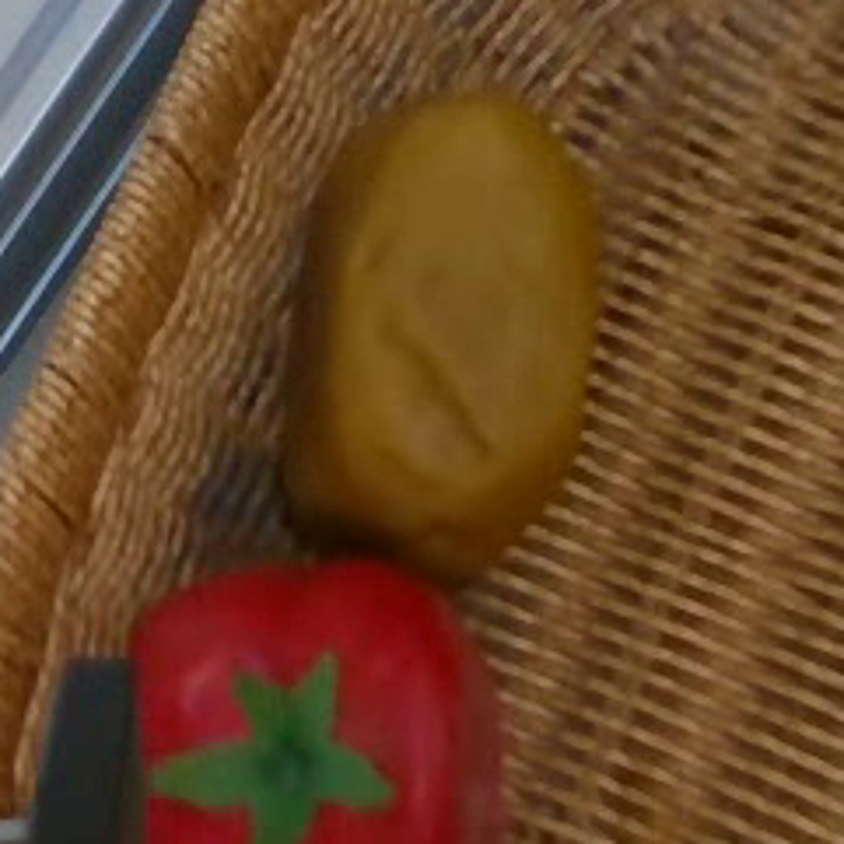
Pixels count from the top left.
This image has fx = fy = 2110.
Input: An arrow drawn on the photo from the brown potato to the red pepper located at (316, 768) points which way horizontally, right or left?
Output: left
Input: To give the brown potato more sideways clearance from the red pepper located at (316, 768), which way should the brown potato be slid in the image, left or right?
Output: right
